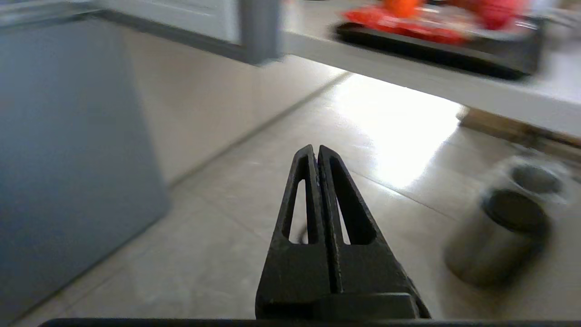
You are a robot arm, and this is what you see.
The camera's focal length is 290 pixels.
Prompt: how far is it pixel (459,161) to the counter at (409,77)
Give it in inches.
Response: I'd say 49.7 inches.

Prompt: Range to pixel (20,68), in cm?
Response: About 64.9 centimetres from the camera.

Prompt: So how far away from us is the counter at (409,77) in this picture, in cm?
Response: Somewhere near 40.0 centimetres.

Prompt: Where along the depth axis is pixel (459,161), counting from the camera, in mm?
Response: I'd estimate 1458 millimetres.

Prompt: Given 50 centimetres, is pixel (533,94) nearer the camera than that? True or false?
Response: true

